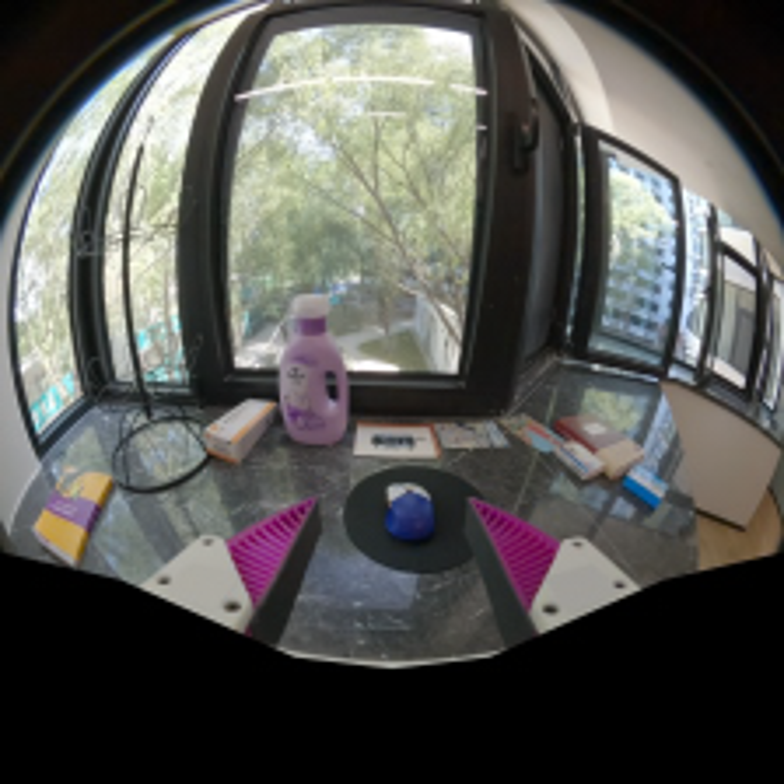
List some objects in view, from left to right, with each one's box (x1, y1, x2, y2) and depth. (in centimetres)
- black wire ring stand: [112, 144, 210, 494]; 59.0 cm
- white and orange box: [203, 399, 276, 466]; 49.0 cm
- purple detergent bottle: [280, 294, 350, 444]; 53.2 cm
- black round mouse pad: [343, 466, 483, 574]; 42.5 cm
- white card with orange border: [354, 424, 441, 458]; 59.2 cm
- blue computer mouse: [385, 483, 434, 542]; 36.9 cm

